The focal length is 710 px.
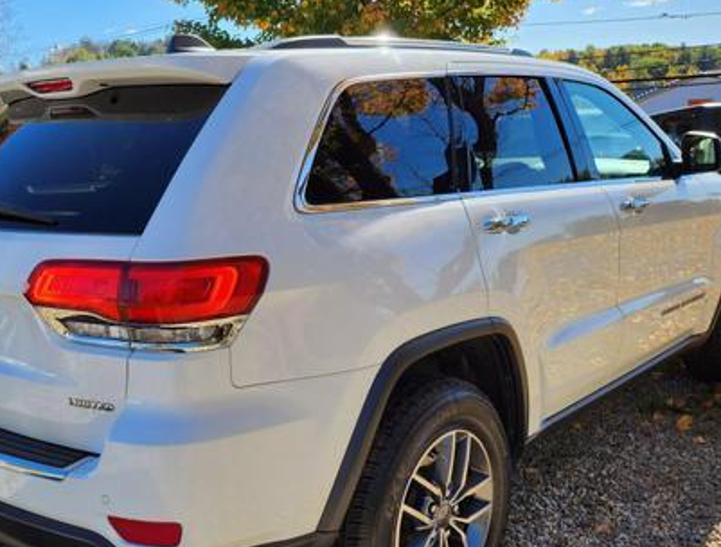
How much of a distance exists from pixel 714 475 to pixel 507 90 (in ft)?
6.85

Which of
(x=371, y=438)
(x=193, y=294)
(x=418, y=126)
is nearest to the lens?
(x=193, y=294)

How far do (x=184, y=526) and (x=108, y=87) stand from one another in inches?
50.6

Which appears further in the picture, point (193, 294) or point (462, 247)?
point (462, 247)

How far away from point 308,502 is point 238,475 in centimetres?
25

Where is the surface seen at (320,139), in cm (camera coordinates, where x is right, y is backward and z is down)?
(-12, -205, -39)

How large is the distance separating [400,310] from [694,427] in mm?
2696

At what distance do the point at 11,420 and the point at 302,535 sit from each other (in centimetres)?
87

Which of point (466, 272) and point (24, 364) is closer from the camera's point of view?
point (24, 364)

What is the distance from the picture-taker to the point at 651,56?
48.0m

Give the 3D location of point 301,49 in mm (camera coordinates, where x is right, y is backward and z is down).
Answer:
(-189, -2241, -707)

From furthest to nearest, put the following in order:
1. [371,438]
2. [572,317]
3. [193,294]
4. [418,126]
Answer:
[572,317] → [418,126] → [371,438] → [193,294]

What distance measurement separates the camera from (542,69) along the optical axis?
3.10m

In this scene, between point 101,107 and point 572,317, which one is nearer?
point 101,107

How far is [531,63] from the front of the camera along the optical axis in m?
3.04

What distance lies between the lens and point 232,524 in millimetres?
1797

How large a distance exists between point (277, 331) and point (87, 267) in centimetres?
50

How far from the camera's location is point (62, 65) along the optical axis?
2.14m

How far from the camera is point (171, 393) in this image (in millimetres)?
1675

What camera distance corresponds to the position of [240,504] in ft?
5.87

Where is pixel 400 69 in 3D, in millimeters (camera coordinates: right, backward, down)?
(128, -2379, -678)

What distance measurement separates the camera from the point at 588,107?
3382 millimetres

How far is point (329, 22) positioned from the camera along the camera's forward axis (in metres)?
7.59
